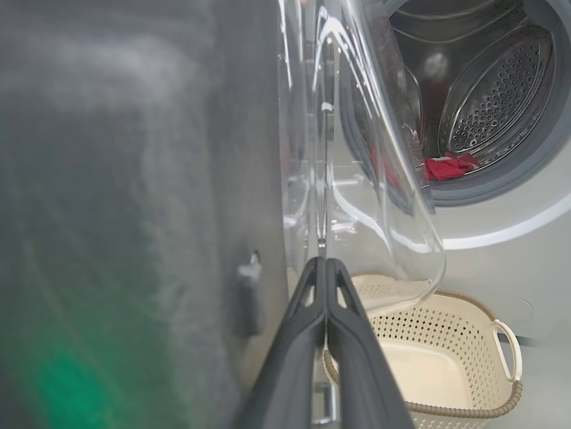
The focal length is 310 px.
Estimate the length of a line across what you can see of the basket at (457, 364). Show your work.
True span ≈ 21.3 cm
Opposite edges: (429, 297), (484, 425)
Span in pixels = sqrt((484 - 429)^2 + (425 - 297)^2) = 139 px
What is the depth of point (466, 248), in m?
0.514
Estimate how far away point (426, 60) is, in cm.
68.7
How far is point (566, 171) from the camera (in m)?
0.432
